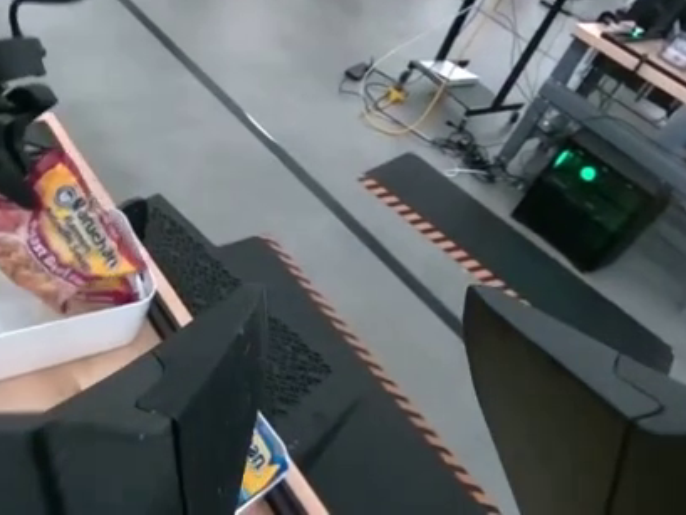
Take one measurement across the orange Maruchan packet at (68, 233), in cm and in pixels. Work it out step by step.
True span ≈ 10.3 cm
Opposite edges: (9, 276), (102, 210)
Span in pixels = √((102 − 9)² + (276 − 210)²) = 114 px
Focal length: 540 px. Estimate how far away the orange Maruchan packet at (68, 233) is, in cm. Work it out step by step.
Depth = focal length × true span / span in pixels = 540 × 10.3 / 114 = 48.8 cm
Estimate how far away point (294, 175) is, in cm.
236.1
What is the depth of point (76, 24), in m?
2.736
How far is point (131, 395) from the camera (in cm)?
6.3
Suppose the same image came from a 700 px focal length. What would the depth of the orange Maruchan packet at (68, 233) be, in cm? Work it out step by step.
Depth = focal length × true span / span in pixels = 700 × 10.3 / 114 = 63.2 cm
